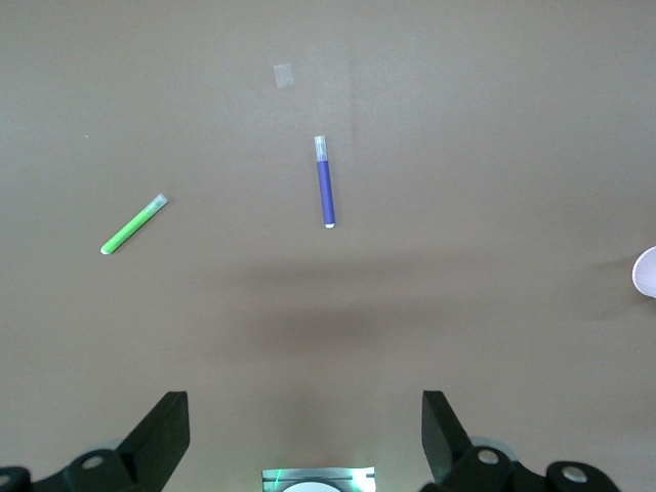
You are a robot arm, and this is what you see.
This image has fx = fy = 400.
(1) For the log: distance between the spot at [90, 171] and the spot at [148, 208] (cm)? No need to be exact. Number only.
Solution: 10
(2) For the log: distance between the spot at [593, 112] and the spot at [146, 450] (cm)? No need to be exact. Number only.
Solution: 65
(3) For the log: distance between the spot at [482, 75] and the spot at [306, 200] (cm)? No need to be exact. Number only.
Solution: 30
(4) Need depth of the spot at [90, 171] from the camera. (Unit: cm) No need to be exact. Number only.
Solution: 59
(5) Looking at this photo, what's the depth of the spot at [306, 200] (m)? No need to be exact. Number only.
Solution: 0.59
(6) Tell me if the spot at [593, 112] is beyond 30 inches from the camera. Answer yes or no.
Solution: no
